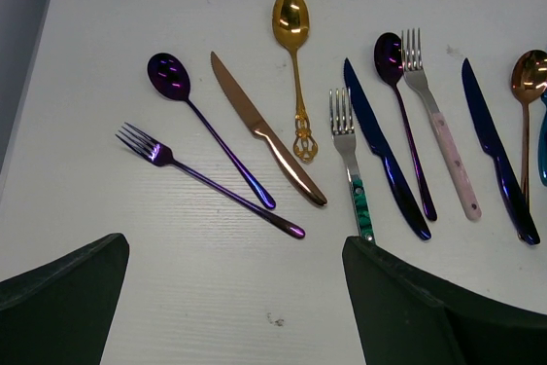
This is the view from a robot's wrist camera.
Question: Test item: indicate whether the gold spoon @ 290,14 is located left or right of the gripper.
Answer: right

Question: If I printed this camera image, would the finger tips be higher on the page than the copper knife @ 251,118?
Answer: no

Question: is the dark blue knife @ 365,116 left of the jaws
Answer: no

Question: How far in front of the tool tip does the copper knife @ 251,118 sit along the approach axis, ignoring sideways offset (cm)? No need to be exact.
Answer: 24 centimetres

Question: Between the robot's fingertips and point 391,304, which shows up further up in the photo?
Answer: the robot's fingertips

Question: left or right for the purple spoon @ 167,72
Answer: left

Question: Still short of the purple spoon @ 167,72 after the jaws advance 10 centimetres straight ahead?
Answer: yes

